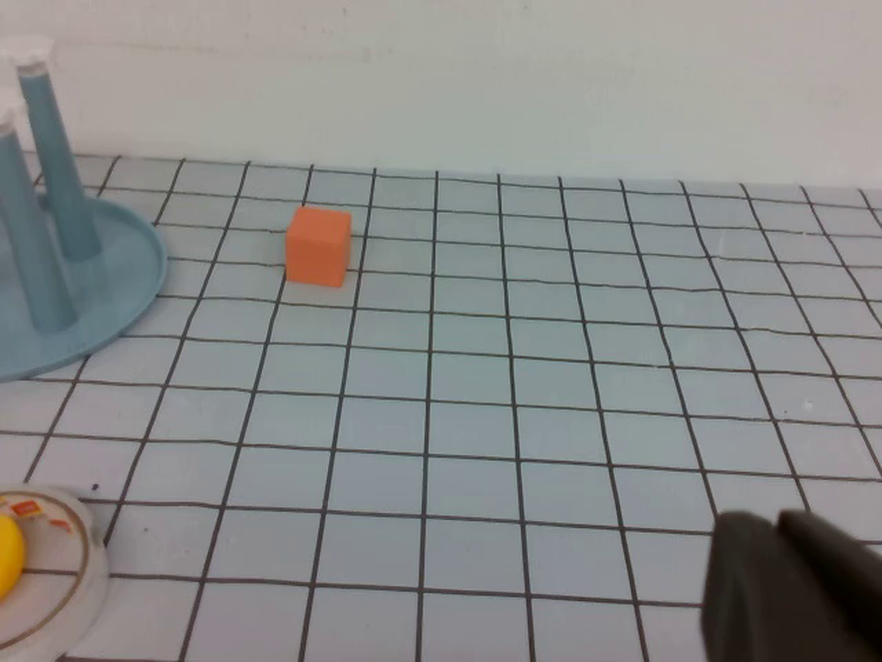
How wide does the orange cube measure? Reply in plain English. The breadth of the orange cube is about 4.0 centimeters.
